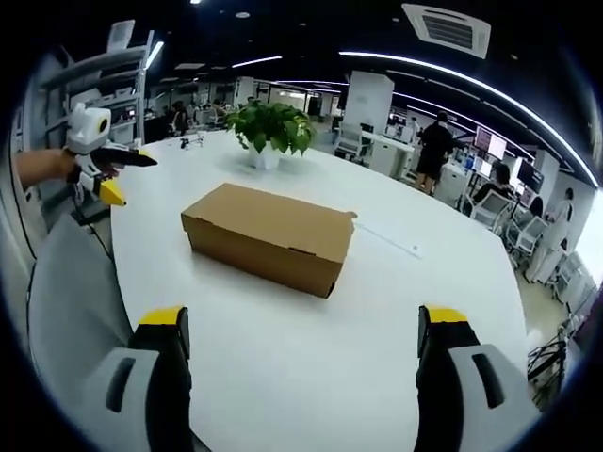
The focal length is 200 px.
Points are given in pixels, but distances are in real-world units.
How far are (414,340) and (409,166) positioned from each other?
3042 millimetres

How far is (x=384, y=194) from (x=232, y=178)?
0.612 m

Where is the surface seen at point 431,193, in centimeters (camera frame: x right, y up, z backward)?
(188.3, 42.2, -241.6)

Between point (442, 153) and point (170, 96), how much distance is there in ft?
23.754

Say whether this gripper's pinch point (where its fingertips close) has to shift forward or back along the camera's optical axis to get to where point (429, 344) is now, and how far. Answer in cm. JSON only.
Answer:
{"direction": "back", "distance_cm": 6.4}

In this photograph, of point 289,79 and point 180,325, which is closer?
point 180,325

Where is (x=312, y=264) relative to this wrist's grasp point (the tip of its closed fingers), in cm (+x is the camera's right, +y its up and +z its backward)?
(0.4, -0.6, -15.9)

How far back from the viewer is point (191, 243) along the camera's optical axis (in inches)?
14.19

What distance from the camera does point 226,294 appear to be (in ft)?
0.982

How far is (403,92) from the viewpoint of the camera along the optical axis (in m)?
4.459

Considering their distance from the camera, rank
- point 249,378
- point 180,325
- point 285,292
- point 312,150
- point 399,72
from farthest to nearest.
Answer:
1. point 399,72
2. point 312,150
3. point 285,292
4. point 249,378
5. point 180,325

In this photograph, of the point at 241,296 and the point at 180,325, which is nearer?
the point at 180,325

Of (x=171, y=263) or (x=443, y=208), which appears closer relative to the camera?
(x=171, y=263)

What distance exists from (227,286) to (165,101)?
7.143 metres

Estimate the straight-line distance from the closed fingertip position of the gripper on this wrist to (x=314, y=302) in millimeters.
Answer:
202

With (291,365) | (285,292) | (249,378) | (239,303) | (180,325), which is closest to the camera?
(180,325)

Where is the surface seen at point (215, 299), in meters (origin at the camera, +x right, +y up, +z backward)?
(-0.142, -0.127, -0.285)

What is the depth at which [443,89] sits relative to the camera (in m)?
3.434

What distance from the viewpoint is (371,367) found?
21.7 centimetres

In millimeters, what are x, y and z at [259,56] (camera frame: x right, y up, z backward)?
(-1227, 4792, -4154)

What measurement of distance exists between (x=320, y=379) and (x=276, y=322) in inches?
4.38

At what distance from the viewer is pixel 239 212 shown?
0.346 m

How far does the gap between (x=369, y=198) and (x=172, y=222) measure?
65.6 cm

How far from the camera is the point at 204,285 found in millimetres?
304

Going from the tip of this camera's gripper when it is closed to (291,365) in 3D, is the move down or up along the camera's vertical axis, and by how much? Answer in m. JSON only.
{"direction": "down", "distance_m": 0.138}

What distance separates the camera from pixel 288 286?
1.096 feet

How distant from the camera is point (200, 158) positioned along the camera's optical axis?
88.8 cm
